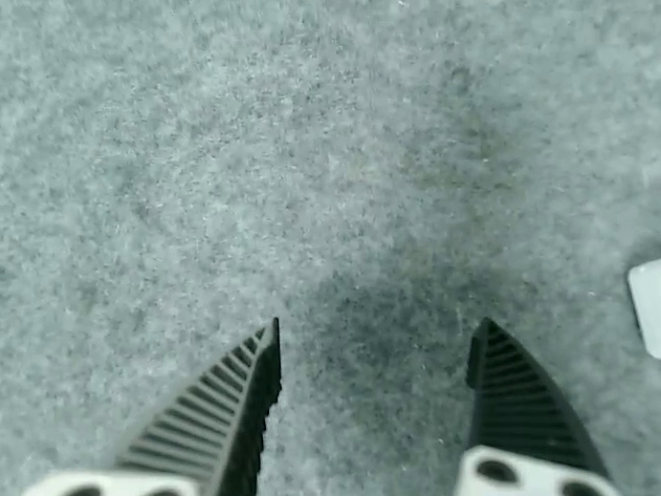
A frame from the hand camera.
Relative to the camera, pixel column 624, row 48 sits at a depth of 183 mm.
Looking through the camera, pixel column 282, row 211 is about 175 mm away.
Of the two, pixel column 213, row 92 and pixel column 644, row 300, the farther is pixel column 213, row 92.
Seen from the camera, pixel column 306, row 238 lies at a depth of 172 mm.
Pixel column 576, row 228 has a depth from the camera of 167 mm.
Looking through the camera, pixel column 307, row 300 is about 167 mm away.
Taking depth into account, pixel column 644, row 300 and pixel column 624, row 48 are 101 mm apart.
